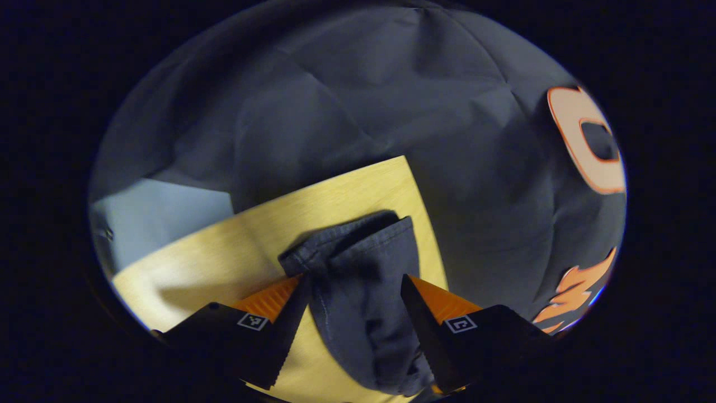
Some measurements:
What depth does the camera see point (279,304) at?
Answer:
85 mm
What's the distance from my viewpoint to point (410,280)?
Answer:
130 mm
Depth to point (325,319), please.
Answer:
128 mm
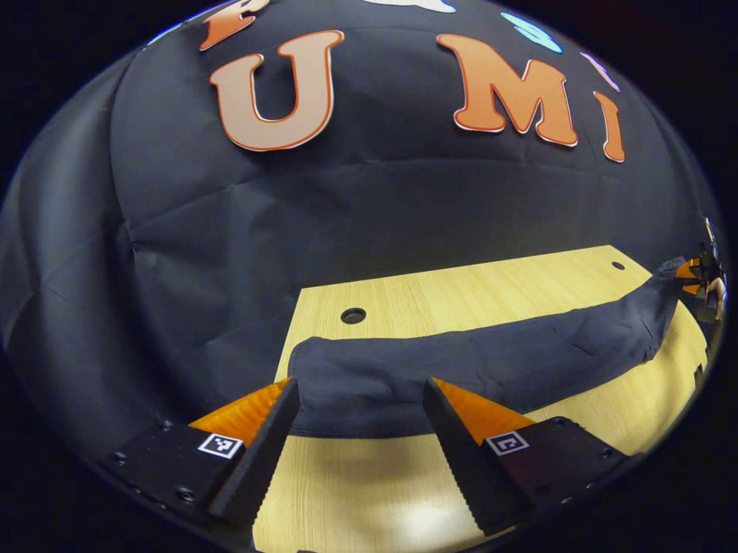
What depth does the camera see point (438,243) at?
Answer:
577 mm
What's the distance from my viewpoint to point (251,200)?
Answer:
471 mm
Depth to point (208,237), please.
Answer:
478 mm
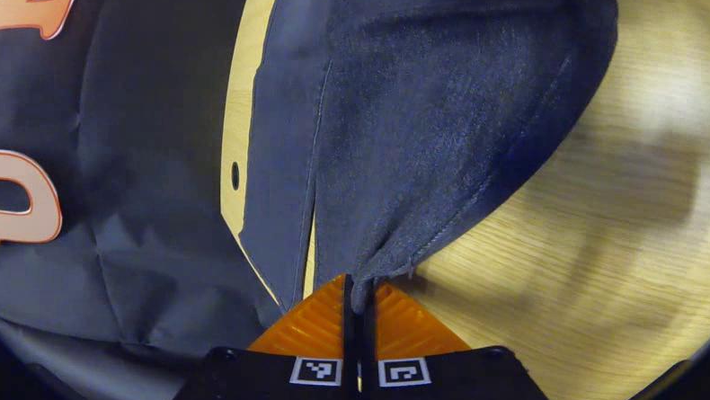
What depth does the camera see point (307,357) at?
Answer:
73 mm
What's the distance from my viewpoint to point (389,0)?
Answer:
111 mm
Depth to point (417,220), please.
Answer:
122 mm
